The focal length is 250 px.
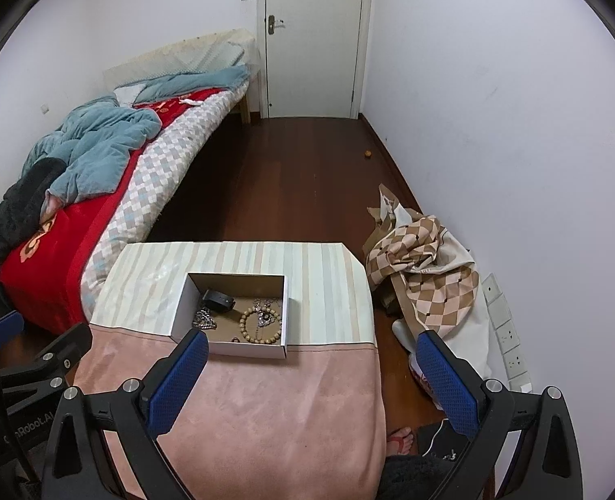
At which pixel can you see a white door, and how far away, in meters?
(313, 49), 1.617 meters

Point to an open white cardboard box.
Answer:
(248, 348)

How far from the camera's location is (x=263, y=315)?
41.6 cm

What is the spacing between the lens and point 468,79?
2.060ft

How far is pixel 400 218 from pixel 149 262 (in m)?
0.85

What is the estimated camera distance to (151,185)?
65.7 centimetres

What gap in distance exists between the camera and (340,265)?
48.1 centimetres

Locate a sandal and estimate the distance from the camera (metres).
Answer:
(401, 439), 0.559 metres

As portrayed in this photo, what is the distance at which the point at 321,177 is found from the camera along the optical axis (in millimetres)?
1465

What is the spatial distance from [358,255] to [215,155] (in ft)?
4.14

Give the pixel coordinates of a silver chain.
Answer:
(204,321)

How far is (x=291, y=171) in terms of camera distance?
1495 mm

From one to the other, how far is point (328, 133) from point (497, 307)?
177.7 cm

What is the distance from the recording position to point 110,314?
0.39 m

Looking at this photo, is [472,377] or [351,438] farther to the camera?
[351,438]

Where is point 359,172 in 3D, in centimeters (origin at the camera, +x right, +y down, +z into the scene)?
(33.0, -49.5, 152.2)

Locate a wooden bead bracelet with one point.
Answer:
(259, 325)

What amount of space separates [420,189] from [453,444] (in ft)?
3.80

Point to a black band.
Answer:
(219,299)

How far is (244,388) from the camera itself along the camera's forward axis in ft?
1.10

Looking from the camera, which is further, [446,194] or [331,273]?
[446,194]

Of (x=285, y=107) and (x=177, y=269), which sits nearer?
(x=177, y=269)

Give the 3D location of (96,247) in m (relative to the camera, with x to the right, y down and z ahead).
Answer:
(-0.526, -0.013, 0.461)
